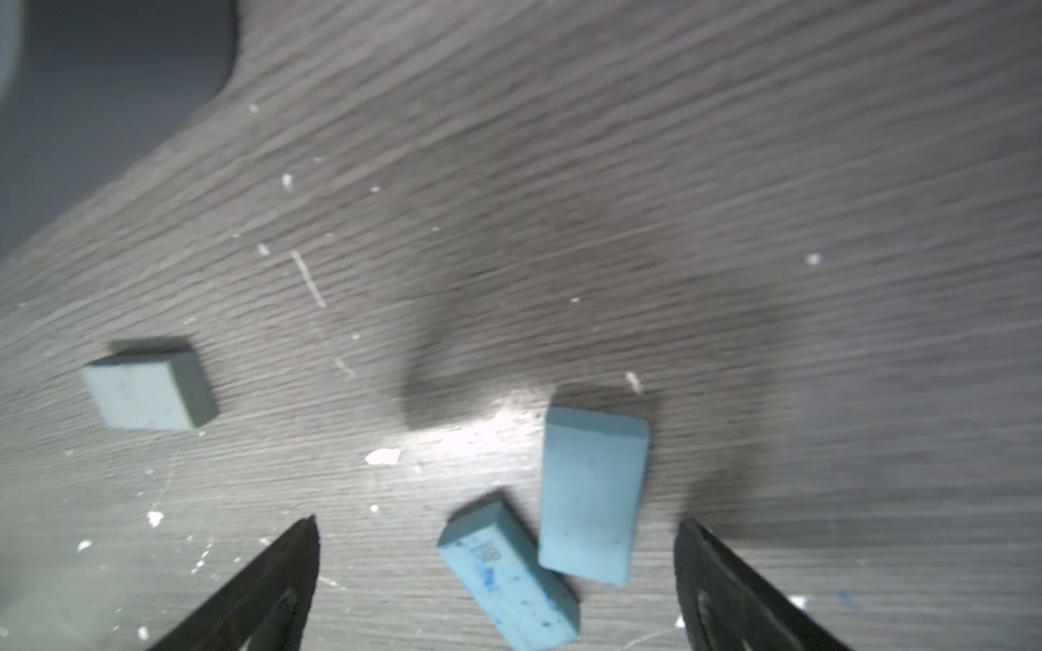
Give me the longest visible dimension of the pale blue eraser. Roughly is fine. The estimated length of the pale blue eraser is 45 millimeters.
Find the true width of the pale blue eraser. Roughly is fine. To fit around the pale blue eraser, the fingers should spread 25 millimeters.
Can you estimate how far the pale blue eraser at (592, 496) is from the table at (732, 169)? Roughly is fine. A string stretched from the table to the pale blue eraser would measure 76 millimeters.
Looking at this photo, what's the depth of the table? Roughly is fine. Along the camera's viewing axis, the table is 71 millimeters out.
